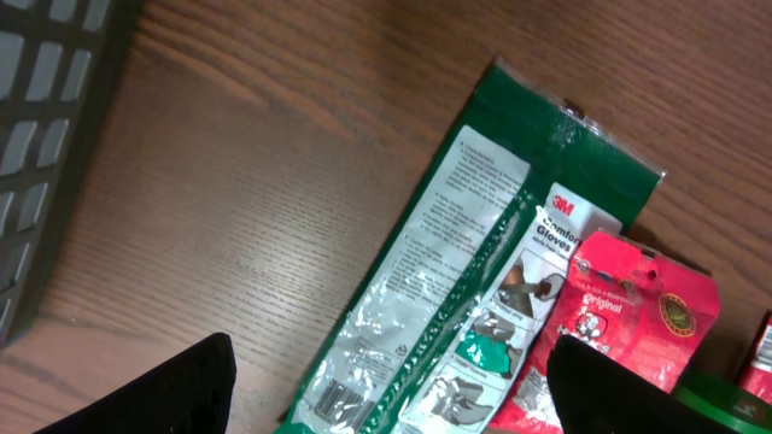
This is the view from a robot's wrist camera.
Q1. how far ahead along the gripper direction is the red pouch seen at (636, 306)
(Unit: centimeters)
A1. 12.9 cm

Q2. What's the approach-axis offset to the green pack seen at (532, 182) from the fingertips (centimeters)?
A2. 16.7 cm

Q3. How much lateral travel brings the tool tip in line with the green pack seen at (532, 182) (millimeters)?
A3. 96 mm right

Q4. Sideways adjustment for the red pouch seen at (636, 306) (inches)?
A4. 6.4 in right

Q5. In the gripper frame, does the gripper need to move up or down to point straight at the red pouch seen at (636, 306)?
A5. down

